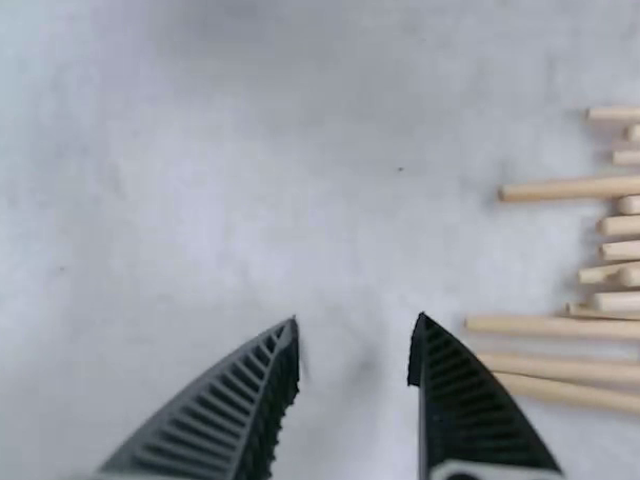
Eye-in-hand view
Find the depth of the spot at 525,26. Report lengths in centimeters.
14.0 centimeters

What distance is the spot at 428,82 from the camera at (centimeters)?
14.1 centimeters

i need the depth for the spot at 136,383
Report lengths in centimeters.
13.9 centimeters

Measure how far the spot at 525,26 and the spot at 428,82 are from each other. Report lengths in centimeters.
3.2 centimeters

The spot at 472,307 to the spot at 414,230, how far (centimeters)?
2.7 centimeters

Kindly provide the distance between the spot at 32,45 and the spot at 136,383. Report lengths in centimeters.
10.7 centimeters

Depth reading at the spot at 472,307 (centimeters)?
13.7 centimeters

